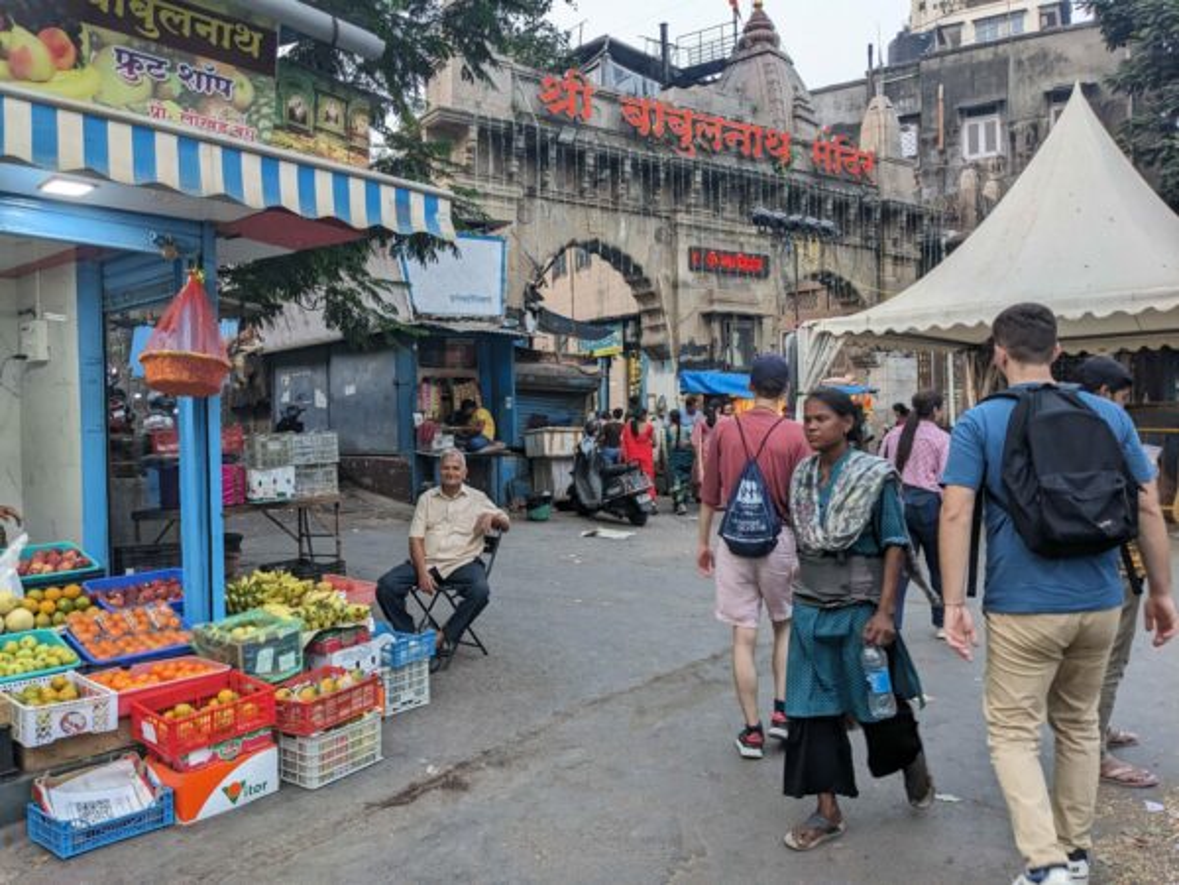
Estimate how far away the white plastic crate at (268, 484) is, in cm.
712.1
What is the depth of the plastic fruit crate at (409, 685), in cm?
489.1
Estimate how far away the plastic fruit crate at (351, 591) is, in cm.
573.4
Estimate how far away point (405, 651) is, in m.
4.86
